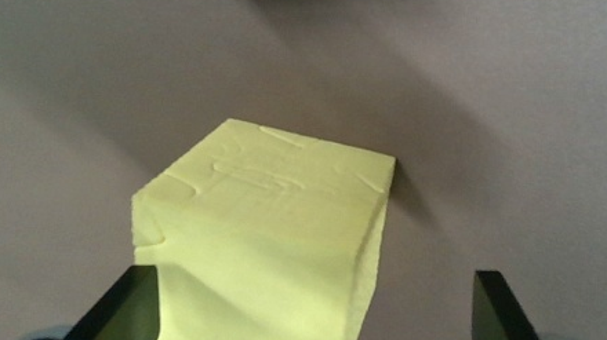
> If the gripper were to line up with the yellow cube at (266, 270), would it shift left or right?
left
